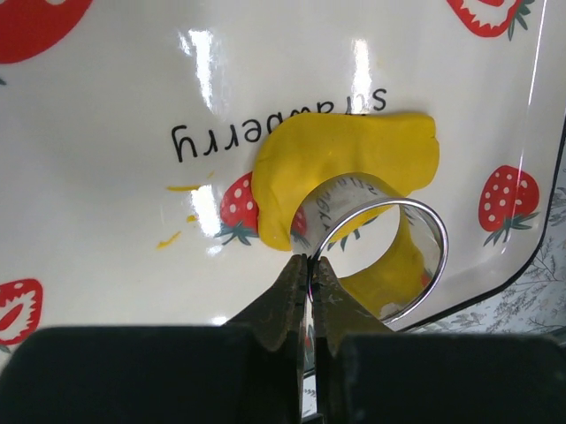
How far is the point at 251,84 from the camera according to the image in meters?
0.17

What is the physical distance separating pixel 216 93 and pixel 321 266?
0.297 feet

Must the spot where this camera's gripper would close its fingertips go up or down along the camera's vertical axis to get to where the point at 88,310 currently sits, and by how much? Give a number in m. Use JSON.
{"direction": "down", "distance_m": 0.028}

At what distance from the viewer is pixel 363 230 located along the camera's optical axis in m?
0.23

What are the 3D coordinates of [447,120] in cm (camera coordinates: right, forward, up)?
(9.5, 21.1, 5.3)

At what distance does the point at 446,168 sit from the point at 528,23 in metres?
0.09

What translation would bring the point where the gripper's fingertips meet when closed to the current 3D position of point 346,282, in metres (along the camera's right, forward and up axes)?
(0.021, 0.037, -0.014)

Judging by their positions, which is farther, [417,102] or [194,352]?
[417,102]

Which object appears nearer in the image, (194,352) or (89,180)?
(194,352)

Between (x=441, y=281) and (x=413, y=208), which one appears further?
(x=441, y=281)

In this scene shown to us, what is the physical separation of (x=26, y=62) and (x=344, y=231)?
16.1 centimetres

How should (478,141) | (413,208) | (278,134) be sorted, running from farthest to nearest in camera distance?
(478,141) > (278,134) > (413,208)

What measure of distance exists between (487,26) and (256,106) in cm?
13.2

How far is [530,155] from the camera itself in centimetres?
24.2

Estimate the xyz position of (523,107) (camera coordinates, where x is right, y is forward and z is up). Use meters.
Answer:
(0.149, 0.223, 0.065)

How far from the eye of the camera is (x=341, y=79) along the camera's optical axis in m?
0.18

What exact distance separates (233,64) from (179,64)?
0.88 inches

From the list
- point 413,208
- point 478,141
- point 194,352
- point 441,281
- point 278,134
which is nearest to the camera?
point 194,352

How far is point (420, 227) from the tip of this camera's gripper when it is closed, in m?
0.05

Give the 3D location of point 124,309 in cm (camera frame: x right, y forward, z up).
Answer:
(-8.0, 19.8, -4.9)

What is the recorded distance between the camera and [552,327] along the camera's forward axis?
36.4 centimetres

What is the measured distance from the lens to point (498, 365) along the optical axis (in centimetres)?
3.0

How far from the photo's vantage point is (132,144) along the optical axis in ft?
0.54

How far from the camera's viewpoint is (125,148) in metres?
0.17

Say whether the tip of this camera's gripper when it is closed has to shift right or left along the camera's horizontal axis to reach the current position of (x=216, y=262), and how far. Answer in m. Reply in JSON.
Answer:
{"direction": "left", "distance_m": 0.045}

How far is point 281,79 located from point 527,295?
0.984ft

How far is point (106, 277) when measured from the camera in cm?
18.8
